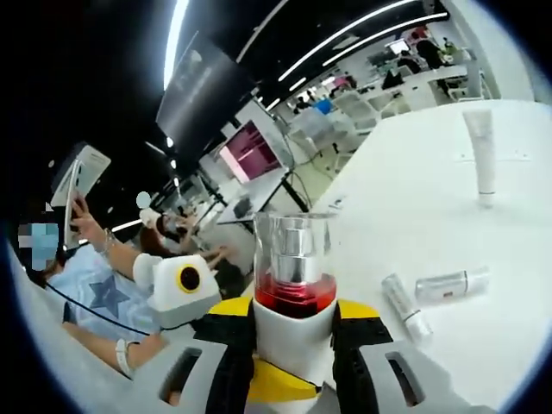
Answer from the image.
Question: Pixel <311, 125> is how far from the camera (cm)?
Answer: 252.8 cm

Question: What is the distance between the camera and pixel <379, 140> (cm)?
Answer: 70.1 cm

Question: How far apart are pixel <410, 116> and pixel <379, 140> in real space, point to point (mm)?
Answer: 303 mm

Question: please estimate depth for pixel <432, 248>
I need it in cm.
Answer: 24.2 cm

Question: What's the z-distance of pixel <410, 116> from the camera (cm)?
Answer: 70.2 cm

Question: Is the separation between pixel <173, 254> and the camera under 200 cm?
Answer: Yes

